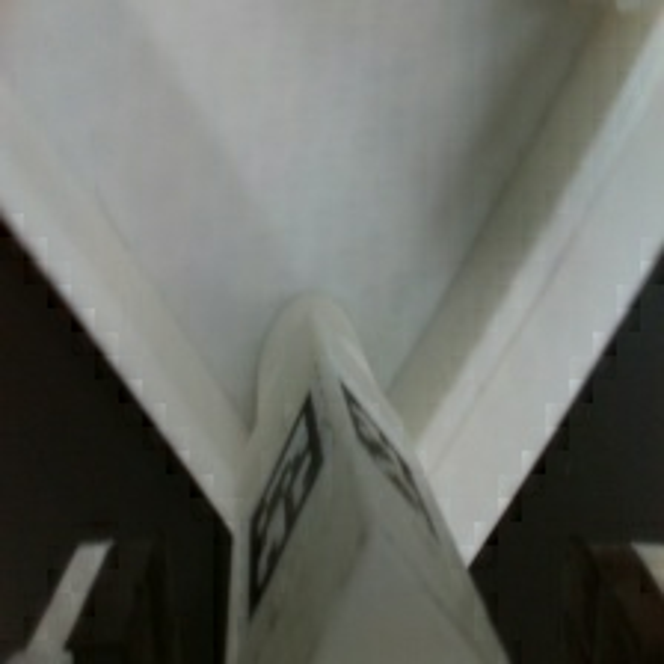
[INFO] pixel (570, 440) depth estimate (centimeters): 16
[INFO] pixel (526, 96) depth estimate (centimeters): 14
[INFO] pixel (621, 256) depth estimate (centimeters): 13
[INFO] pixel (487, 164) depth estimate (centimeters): 14
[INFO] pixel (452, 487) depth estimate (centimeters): 13
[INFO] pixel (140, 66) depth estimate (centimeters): 13
